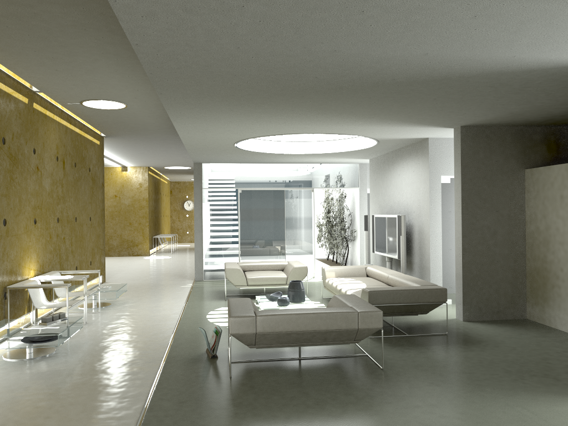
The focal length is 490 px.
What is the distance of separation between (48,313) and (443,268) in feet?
20.6

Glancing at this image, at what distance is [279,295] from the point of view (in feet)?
24.6

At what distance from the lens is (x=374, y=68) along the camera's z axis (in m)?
4.03

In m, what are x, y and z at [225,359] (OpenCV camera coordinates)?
(-0.61, 1.53, 5.16)

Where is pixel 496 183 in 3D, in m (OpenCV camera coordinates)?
(2.97, -0.41, 6.86)

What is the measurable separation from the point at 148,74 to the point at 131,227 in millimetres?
14704

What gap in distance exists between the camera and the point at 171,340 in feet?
19.4

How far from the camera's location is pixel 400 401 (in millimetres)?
3957

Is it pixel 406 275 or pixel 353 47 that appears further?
pixel 406 275

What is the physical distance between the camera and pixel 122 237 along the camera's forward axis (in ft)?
59.0

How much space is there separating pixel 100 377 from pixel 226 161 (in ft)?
22.7

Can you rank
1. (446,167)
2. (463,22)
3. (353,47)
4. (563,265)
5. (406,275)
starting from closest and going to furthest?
(463,22) → (353,47) → (563,265) → (406,275) → (446,167)

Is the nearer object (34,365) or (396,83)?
(396,83)

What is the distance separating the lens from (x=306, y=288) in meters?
9.96

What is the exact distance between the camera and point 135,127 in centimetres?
1004

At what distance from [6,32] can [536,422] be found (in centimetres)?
567

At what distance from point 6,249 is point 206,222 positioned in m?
5.50

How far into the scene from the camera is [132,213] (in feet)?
59.1

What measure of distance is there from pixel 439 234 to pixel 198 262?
5665 mm

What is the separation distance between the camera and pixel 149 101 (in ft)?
25.3

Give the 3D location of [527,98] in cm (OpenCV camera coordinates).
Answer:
(256, -120, 517)

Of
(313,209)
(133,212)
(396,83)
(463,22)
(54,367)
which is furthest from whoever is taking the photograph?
(133,212)

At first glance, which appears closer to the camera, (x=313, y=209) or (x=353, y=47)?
(x=353, y=47)
